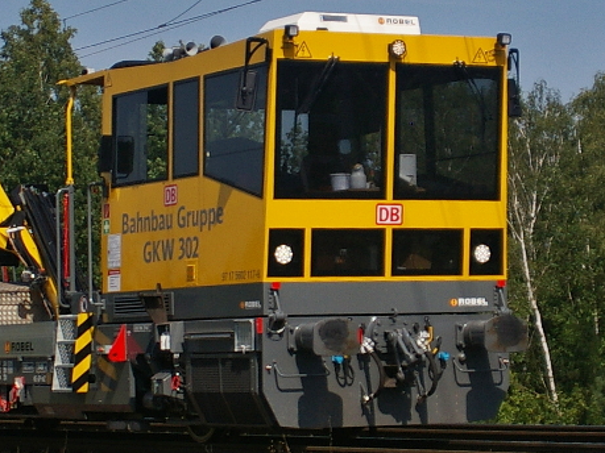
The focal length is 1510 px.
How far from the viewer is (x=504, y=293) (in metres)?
14.4

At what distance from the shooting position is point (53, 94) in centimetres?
5975

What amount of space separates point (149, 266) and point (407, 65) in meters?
3.08

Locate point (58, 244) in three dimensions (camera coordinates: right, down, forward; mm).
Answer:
(-2619, 195, 16101)

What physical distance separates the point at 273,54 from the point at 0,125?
31.6m

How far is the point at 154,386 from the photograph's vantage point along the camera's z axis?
14.0m

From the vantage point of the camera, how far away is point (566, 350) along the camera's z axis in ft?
158

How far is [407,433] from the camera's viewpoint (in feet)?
52.6

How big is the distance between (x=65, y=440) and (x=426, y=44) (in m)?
5.37

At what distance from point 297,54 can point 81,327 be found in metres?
3.75

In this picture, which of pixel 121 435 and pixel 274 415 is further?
pixel 121 435

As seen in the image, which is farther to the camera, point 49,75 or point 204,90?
point 49,75

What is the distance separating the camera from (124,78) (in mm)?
14670

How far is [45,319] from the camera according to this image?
1716cm

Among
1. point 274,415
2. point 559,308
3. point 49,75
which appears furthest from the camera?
point 49,75

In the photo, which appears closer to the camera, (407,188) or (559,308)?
(407,188)

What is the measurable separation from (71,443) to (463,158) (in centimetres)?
506

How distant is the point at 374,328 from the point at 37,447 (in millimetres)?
4441

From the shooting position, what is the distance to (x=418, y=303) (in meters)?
13.6

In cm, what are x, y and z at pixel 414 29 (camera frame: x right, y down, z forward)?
(100, -178, 1386)

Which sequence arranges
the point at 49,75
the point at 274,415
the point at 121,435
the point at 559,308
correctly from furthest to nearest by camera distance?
1. the point at 49,75
2. the point at 559,308
3. the point at 121,435
4. the point at 274,415

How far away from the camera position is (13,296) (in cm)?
1730

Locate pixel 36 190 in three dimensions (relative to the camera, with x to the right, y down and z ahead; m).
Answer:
(-3.11, -0.42, 17.48)
